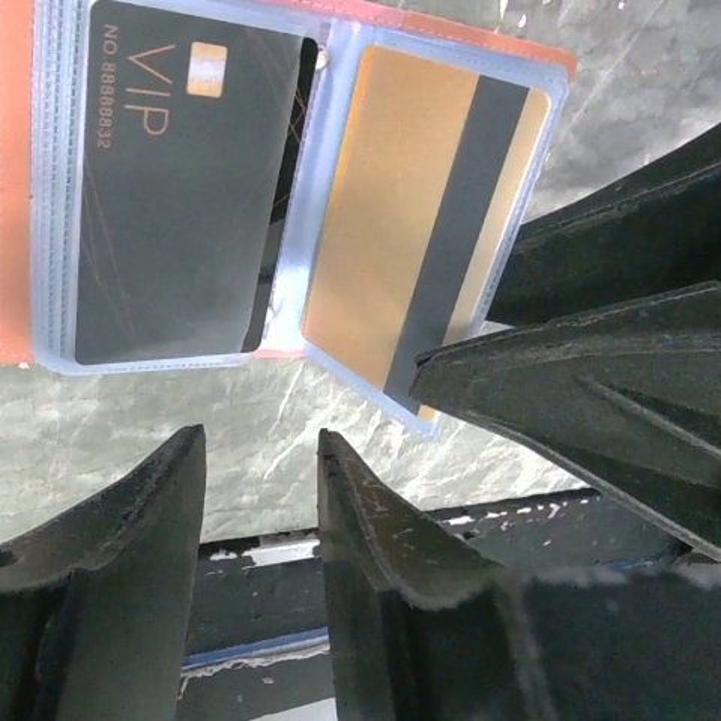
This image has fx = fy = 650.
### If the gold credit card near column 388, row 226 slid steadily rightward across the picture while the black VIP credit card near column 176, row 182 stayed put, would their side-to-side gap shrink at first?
no

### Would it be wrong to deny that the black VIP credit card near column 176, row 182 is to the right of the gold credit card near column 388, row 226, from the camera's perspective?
no

